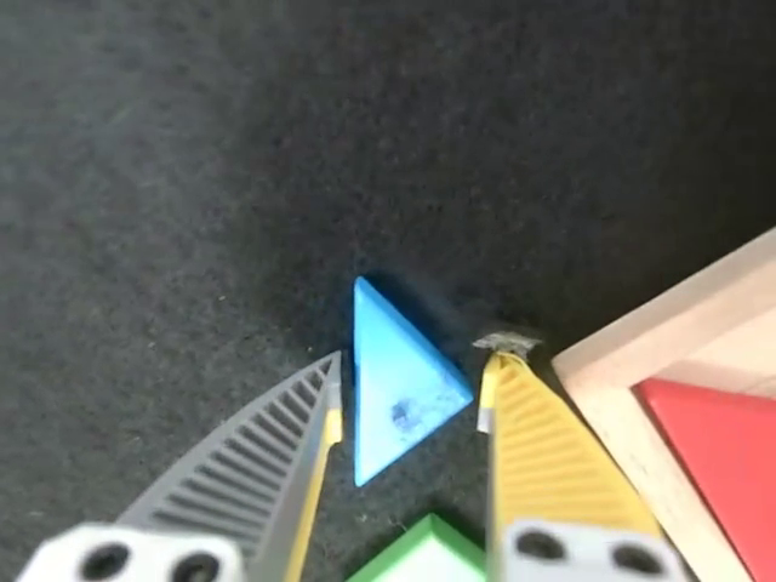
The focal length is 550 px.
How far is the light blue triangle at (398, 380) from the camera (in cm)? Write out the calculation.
Physical size: about 2.4 cm
Edge pixels: (354, 381), (467, 380)
Apparent size = sqrt((467 - 354)^2 + (381 - 380)^2) = 113 px
Distance from the camera = focal length * physical size / apparent size = 550 * 2.4 / 113 = 11.7 cm
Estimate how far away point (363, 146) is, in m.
0.105
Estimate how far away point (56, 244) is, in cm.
11.3
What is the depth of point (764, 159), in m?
0.102
